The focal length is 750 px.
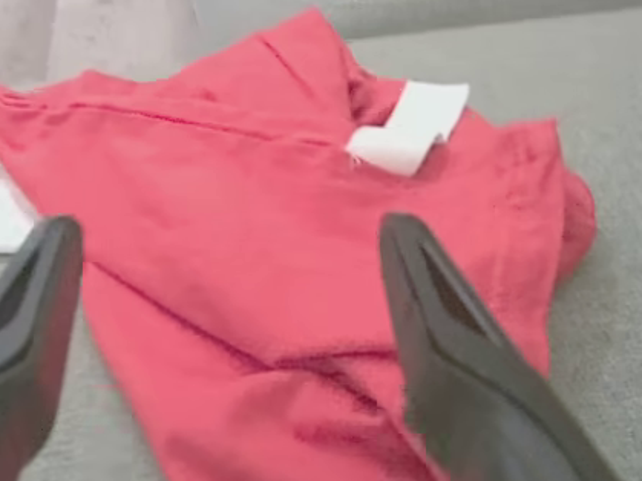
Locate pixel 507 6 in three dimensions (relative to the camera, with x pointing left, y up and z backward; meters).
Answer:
(-0.150, 0.189, -0.614)

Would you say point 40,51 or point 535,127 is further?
point 40,51

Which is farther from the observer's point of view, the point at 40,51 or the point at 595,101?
the point at 40,51

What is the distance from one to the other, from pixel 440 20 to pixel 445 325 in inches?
21.86

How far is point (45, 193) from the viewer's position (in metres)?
0.28

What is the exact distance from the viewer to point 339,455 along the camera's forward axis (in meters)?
0.21

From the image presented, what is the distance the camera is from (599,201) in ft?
0.99

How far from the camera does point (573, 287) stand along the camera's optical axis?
26.5 centimetres

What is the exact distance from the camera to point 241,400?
8.06 inches

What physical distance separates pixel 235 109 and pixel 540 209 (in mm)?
114

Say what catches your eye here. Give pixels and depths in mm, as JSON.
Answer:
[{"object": "garment", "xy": [232, 273], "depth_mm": 235}]

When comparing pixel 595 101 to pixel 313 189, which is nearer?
pixel 313 189

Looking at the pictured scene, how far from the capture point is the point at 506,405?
7.9 centimetres

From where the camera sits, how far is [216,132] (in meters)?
0.28

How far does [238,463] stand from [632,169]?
0.685 ft

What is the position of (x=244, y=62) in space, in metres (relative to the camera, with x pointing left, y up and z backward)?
(0.031, 0.073, -0.302)

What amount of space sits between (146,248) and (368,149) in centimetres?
8.4

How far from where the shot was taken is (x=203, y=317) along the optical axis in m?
0.23
